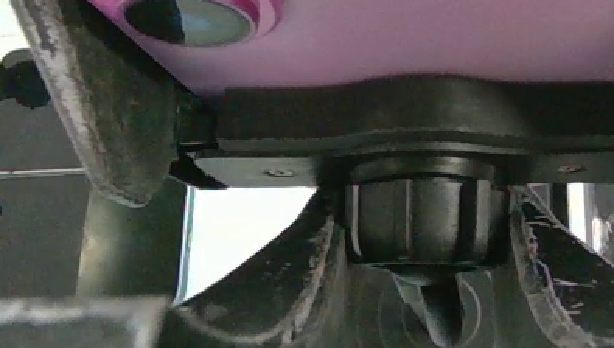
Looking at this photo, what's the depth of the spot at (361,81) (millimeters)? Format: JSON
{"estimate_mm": 102}
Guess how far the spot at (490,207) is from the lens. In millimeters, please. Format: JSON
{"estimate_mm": 109}
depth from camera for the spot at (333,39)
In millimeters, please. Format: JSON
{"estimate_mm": 89}
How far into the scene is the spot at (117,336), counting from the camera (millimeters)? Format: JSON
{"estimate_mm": 39}
